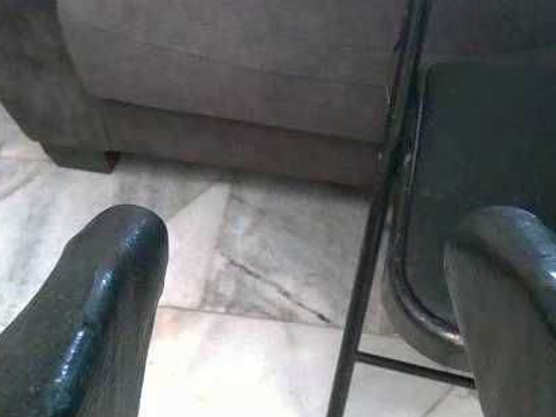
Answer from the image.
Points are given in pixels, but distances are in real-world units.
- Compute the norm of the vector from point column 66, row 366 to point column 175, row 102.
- 76.3 cm.
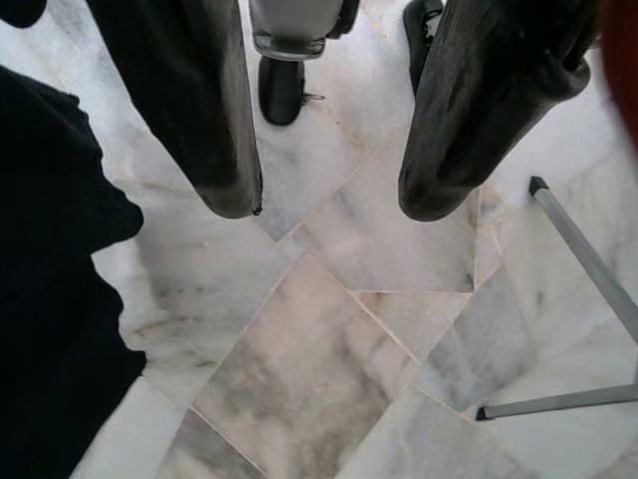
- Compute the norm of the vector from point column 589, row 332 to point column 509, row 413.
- 25.1 cm.
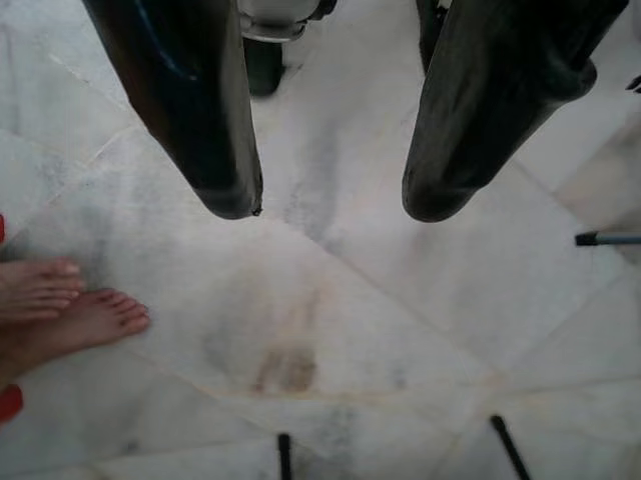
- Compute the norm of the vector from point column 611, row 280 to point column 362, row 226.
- 51.8 cm.
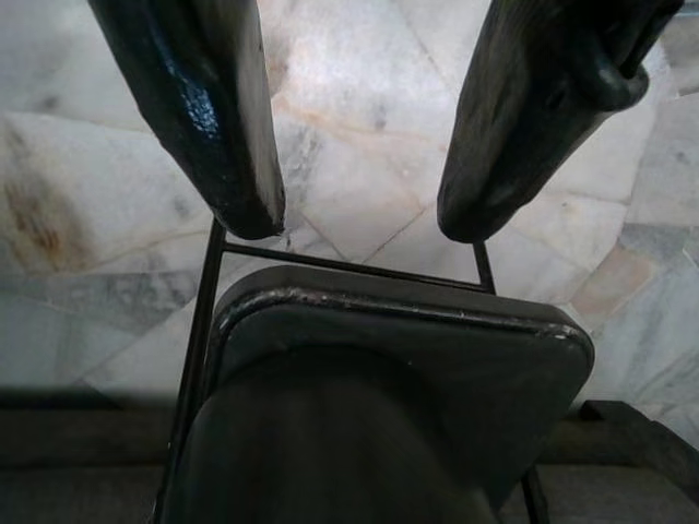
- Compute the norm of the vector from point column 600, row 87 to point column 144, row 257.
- 75.6 cm.
